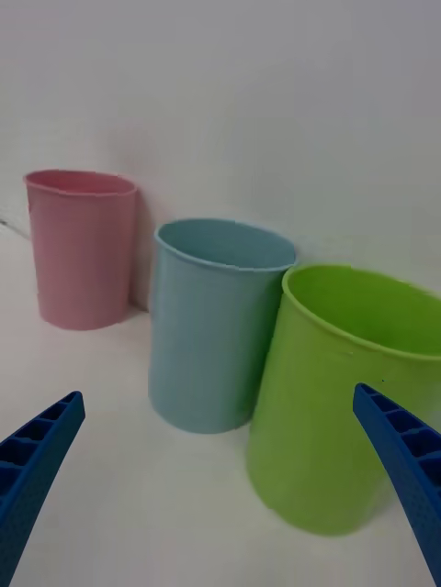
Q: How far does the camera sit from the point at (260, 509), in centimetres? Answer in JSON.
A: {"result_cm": 35.9}
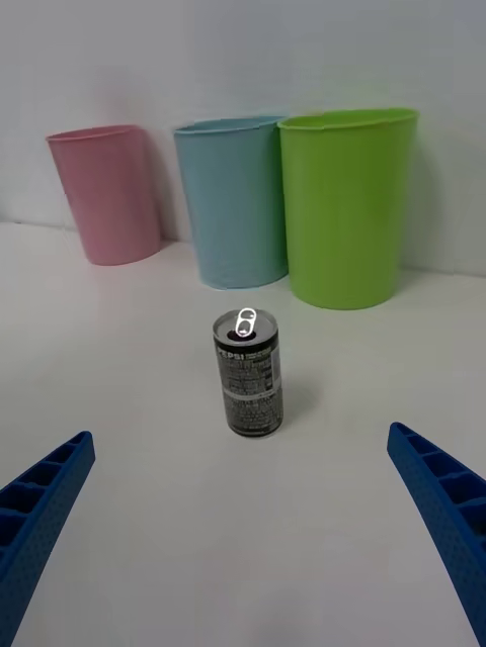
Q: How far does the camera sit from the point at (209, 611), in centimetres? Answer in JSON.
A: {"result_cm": 23.6}
